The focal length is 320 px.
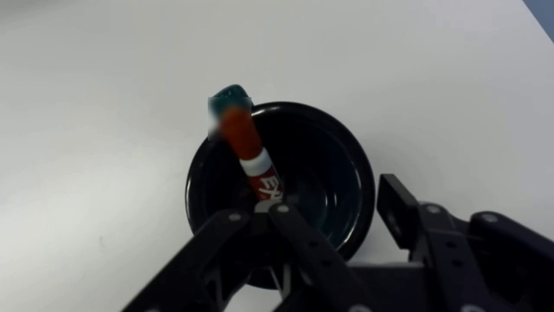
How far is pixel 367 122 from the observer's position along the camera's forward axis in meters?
0.28

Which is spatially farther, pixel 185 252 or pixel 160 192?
pixel 160 192

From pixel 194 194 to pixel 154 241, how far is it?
106mm

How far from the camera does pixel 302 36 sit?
29.7 centimetres

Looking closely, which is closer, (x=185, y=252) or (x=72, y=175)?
(x=185, y=252)

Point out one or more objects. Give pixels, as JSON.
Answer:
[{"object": "marker", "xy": [245, 138]}]

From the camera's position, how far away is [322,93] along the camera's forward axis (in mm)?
285

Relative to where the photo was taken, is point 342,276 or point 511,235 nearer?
point 342,276

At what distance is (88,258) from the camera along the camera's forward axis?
0.25 m

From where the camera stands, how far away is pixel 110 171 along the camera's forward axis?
0.870ft

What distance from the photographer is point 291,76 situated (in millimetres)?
288

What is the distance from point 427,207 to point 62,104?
297 mm

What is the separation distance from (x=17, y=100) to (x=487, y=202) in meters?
0.41

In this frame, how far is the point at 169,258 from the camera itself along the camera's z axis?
9.85 inches

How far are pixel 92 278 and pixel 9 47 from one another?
0.22 meters

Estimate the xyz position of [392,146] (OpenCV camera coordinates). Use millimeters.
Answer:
(99, -10, 276)

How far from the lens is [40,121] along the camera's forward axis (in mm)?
273

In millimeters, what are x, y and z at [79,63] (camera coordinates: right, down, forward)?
(-179, -84, 285)
